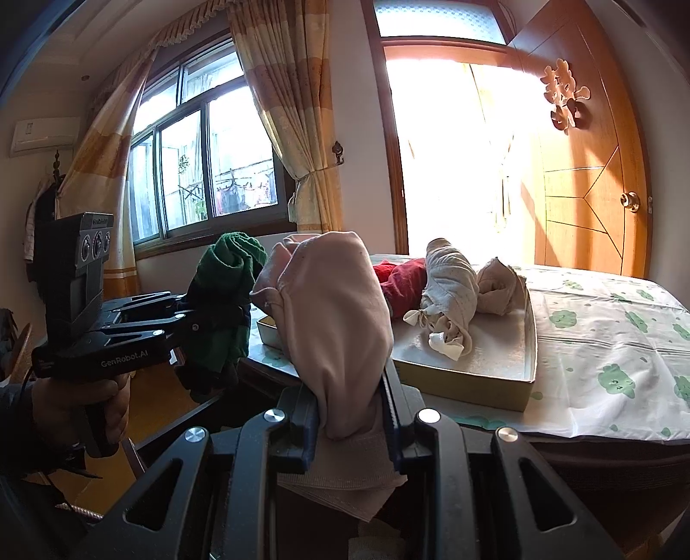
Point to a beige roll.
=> (496, 284)
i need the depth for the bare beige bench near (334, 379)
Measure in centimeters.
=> Not in this picture.
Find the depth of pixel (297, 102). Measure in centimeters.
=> 107.7 centimeters.
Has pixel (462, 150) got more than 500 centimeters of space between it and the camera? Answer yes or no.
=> No.
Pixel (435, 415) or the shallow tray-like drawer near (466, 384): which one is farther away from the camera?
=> The shallow tray-like drawer near (466, 384).
